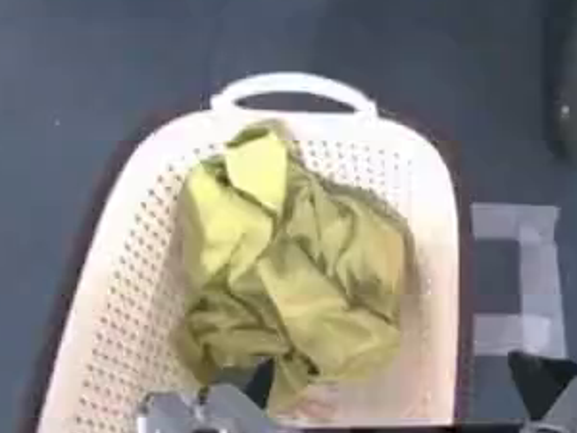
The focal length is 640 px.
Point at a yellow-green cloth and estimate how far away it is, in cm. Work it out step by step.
Location: (295, 243)
Edges: (288, 405), (296, 151)
Apparent span = sqrt((296 - 288)^2 + (405 - 151)^2) = 254 px
True span: about 23.1 cm
Distance from the camera = focal length * true span / apparent span = 640 * 23.1 / 254 = 58.2 cm
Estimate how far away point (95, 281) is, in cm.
46.5
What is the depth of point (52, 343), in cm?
42.8
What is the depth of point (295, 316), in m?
0.557
